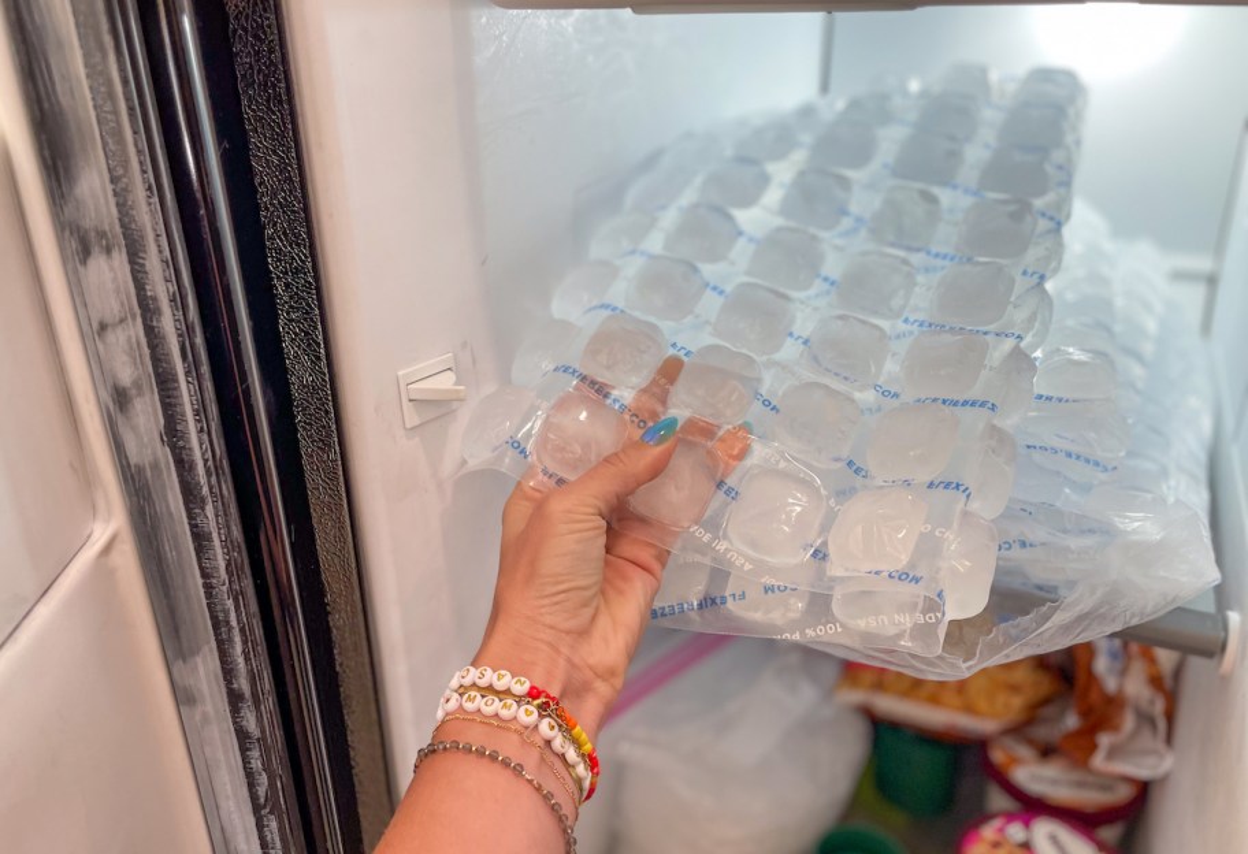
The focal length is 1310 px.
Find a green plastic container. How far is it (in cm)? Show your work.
Pixel: (914, 771)
Edges: (876, 724), (949, 809)
Span in pixels = √((949 − 876)² + (809 − 724)²) = 112 px
True span ≈ 7.1 cm
Distance = focal length × true span / span in pixels = 1310 × 7.1 / 112 = 83.0 cm
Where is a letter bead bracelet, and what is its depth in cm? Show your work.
Pixel: (527, 716)
Edges: (456, 674), (598, 768)
Span in pixels = √((598 − 456)² + (768 − 674)²) = 170 px
True span ≈ 6.8 cm
Distance = focal length × true span / span in pixels = 1310 × 6.8 / 170 = 52.4 cm
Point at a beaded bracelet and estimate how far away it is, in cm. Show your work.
Pixel: (541, 705)
Edges: (470, 665), (598, 767)
Span in pixels = √((598 − 470)² + (767 − 665)²) = 164 px
True span ≈ 6.5 cm
Distance = focal length × true span / span in pixels = 1310 × 6.5 / 164 = 51.9 cm
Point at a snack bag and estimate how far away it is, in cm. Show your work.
Pixel: (954, 700)
Edges: (839, 697), (1063, 686)
Span in pixels = √((1063 − 839)² + (697 − 686)²) = 224 px
True span ≈ 13.5 cm
Distance = focal length × true span / span in pixels = 1310 × 13.5 / 224 = 79.0 cm
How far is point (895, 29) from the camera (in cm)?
93.6
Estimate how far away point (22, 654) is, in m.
0.46
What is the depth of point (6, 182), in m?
0.46
